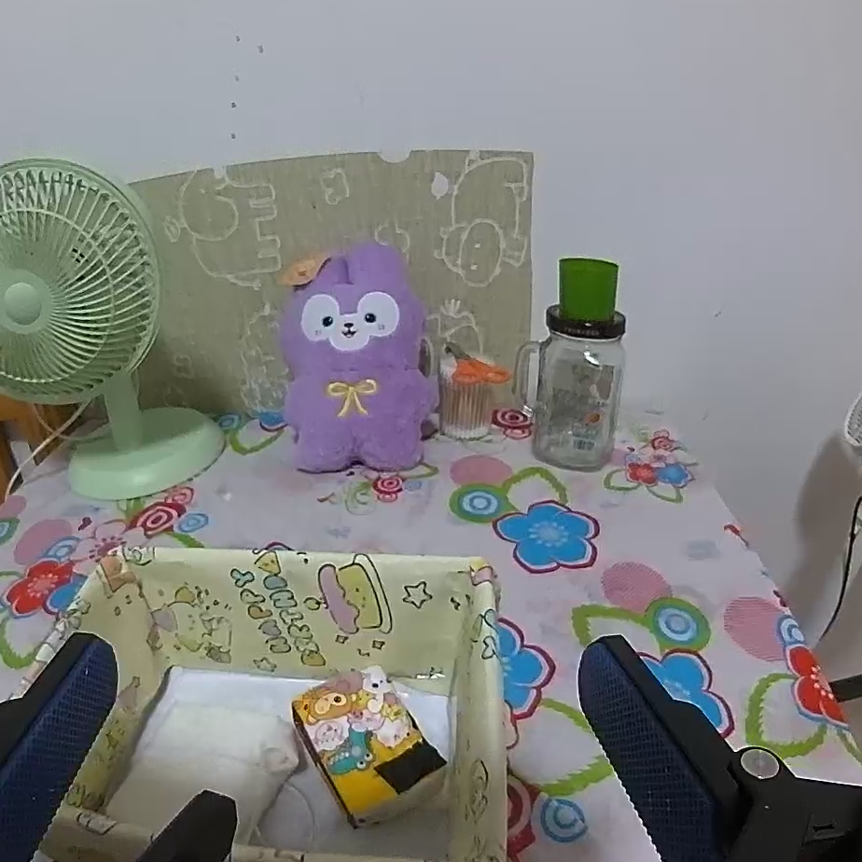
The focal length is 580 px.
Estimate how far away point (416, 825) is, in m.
0.231
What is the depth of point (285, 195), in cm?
54.1
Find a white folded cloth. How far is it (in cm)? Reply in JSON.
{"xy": [210, 749], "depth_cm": 25.1}
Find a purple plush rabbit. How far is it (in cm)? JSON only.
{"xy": [354, 371], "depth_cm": 50.3}
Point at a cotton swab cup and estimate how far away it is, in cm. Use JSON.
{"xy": [466, 398], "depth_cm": 54.5}
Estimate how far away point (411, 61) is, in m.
0.454
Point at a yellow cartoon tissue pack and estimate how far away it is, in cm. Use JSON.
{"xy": [366, 743], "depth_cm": 24.8}
